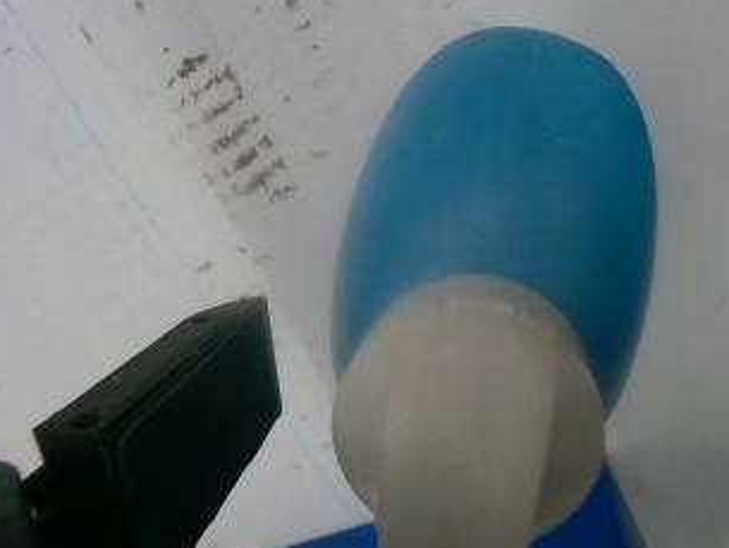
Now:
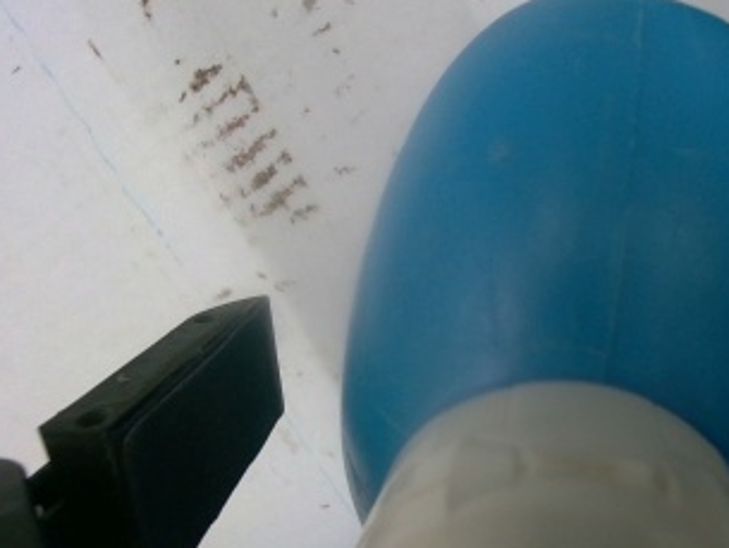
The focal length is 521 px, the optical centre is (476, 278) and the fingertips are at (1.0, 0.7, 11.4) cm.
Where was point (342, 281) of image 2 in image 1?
[317, 255]
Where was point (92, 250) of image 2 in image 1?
[77, 223]
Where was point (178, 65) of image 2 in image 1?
[166, 53]
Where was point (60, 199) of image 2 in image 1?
[48, 175]
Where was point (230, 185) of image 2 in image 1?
[214, 165]
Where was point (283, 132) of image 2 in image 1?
[264, 118]
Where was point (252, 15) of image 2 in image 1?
[238, 10]
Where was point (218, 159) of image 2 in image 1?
[203, 140]
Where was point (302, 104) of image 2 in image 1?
[283, 93]
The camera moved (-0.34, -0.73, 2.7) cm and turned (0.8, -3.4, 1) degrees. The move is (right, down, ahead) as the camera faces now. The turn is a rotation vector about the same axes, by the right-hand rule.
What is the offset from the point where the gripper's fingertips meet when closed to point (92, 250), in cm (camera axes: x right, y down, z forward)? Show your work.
Match in image 1: (77, 223)
Lens distortion: small
Corrected for the turn = (77, 223) rotated by (-0.8, 3.4, -1) degrees = (124, 239)
Disparity in x = 124 − 92 = 32 px
Pixels from centre = 124 − 476 = -352 px
Depth = (focal length × move right − pixels from centre × move ahead) / disparity = (521 × (-0.34) − (-352) × 2.7) / 32 = (-177.14 − (-950.4)) / 32 = 773.26 / 32 = 24.2 cm
Right of the camera ≈ -18.1 cm
Down from the camera ≈ -1.3 cm
From the fingertips = (right, down, depth) − fingertips = (-18.1, -1.3, 24.2) − (1.0, 0.7, 11.4) = (-19.1, -2.0, 12.8) cm
Would closing now pinch that exact spot? no
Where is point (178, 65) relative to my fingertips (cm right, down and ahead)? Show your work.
Match in image 1: (166, 53)
Lens distortion: small
Corrected for the turn = (166, 53) rotated by (-0.8, 3.4, -1) degrees = (204, 74)
Disparity in x = 204 − 178 = 26 px
Pixels from centre = 204 − 476 = -272 px
Depth = (focal length × move right − pixels from centre × move ahead) / disparity = (521 × (-0.34) − (-272) × 2.7) / 26 = (-177.14 − (-734.4)) / 26 = 557.26 / 26 = 21.4 cm
Right of the camera ≈ -12.4 cm
Down from the camera ≈ -8.8 cm
From the fingertips = (right, down, depth) − fingertips = (-12.4, -8.8, 21.4) − (1.0, 0.7, 11.4) = (-13.4, -9.5, 10.0) cm
Would closing now pinch that exact spot? no
